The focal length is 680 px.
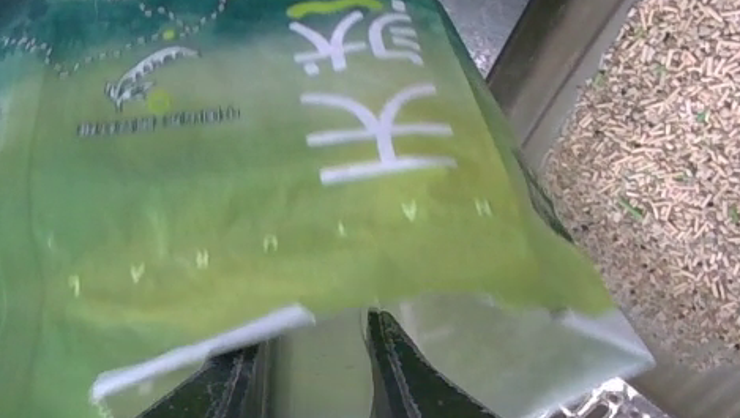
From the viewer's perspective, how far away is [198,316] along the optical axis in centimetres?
13.0

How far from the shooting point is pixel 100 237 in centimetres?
14.0

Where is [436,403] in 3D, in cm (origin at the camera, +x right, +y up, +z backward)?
(0.9, -2.7, -9.3)

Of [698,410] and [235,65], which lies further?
[698,410]

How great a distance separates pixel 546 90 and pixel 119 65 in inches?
5.30

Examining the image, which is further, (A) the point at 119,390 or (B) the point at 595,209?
(B) the point at 595,209

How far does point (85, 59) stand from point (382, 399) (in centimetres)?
11.8

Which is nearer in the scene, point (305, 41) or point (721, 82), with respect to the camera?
point (305, 41)

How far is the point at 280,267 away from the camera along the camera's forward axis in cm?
13.5

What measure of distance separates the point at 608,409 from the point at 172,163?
0.247 m

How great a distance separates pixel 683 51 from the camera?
27.7cm

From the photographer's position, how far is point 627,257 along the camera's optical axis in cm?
32.1

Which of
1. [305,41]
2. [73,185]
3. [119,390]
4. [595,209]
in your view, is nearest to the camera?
[119,390]

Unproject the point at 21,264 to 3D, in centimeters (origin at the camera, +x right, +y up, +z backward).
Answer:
(-7.6, -1.2, -14.2)

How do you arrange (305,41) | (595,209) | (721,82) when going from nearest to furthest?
(305,41) → (721,82) → (595,209)

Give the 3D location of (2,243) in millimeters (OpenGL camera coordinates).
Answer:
(-81, -8, -145)

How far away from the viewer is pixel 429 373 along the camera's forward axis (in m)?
0.105

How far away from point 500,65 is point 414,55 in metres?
0.091

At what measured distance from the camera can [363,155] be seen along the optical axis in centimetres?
14.8

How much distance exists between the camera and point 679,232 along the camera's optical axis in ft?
0.996

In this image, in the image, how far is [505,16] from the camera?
31.5 centimetres

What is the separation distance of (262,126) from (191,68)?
0.026m

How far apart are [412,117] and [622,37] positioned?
169mm
